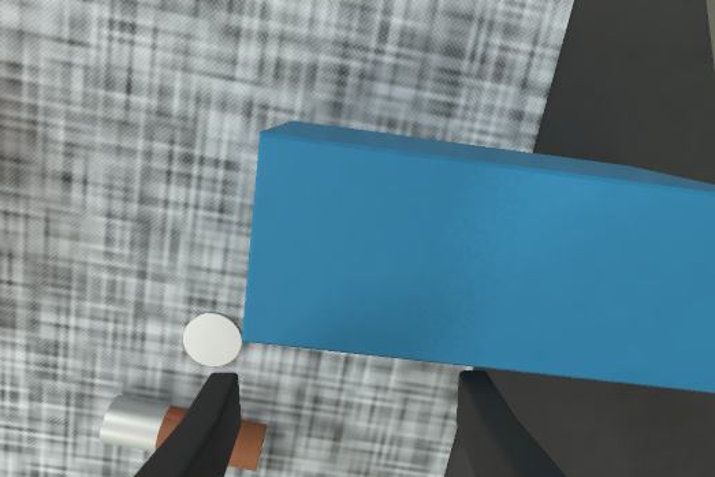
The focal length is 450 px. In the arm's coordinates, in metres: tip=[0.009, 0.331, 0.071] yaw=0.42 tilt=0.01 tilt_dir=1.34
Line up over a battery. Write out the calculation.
Battery: pixel (160, 420)
Spot straight below the gripper: (348, 339)
Error right in the image ≈ -0.077 m
Error up in the image ≈ -0.028 m
Image right, in the arm's axes = (cos(yaw), sin(yaw)) = (cos(0.42), sin(0.42)) = (0.913, 0.408)
Image up, in the arm's axes = (-sin(yaw), cos(yaw)) = (-0.408, 0.913)
Move = error right × image right + error up × image up = -0.077 × (0.913, 0.408) + (-0.028) × (-0.408, 0.913) = (-0.059, -0.057) m
Goal = tip + move = (0.009, 0.331) + (-0.059, -0.057) = (-0.050, 0.274) m
Length of the move = √((-0.059)² + (-0.057)²) = 0.082 m
Lined up already (within 0.02 m)? 0.082 ≥ 0.02, so no
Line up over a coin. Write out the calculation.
Coin: pixel (212, 339)
Spot straight below the gripper: (348, 339)
Error right in the image ≈ -0.057 m
Error up in the image ≈ 0.002 m
Image right, in the arm's axes = (cos(yaw), sin(yaw)) = (cos(0.42), sin(0.42)) = (0.913, 0.408)
Image up, in the arm's axes = (-sin(yaw), cos(yaw)) = (-0.408, 0.913)
Move = error right × image right + error up × image up = -0.057 × (0.913, 0.408) + 0.002 × (-0.408, 0.913) = (-0.053, -0.021) m
Goal = tip + move = (0.009, 0.331) + (-0.053, -0.021) = (-0.044, 0.310) m
Length of the move = √((-0.053)² + (-0.021)²) = 0.057 m
Lined up already (within 0.02 m)? 0.057 ≥ 0.02, so no
